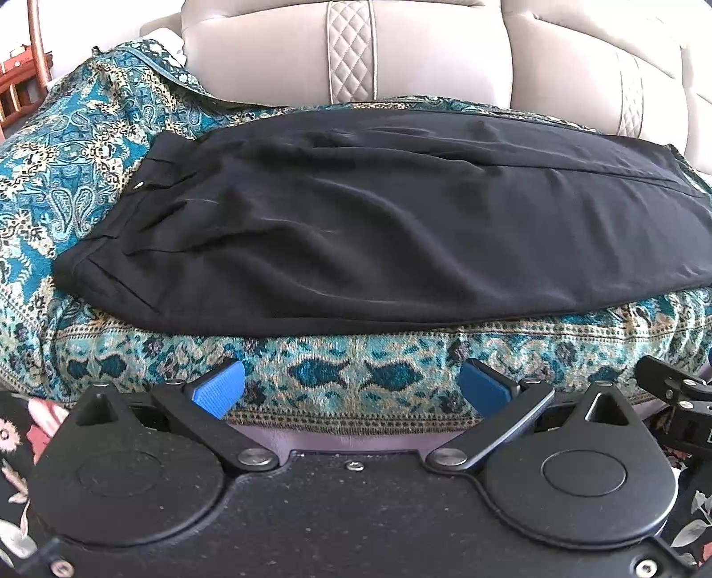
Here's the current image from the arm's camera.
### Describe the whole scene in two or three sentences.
A pair of black pants lies folded lengthwise on a teal patterned cloth with paisley designs. Behind it is a padded, light beige backrest with quilted strips, and dark floral fabric shows at the lower corners. A black gripper with blue pads on its fingers is in the foreground.

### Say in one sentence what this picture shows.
A black gripper with blue finger pads is in front of black pants spread on a teal patterned cloth, with a light padded backrest behind.

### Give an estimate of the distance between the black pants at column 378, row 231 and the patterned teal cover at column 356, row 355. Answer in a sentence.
The direct distance between the black pants at column 378, row 231 and the patterned teal cover at column 356, row 355 works out to 106 mm.

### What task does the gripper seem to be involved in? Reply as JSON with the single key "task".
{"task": "handling or folding a garment laid out on a covered surface"}

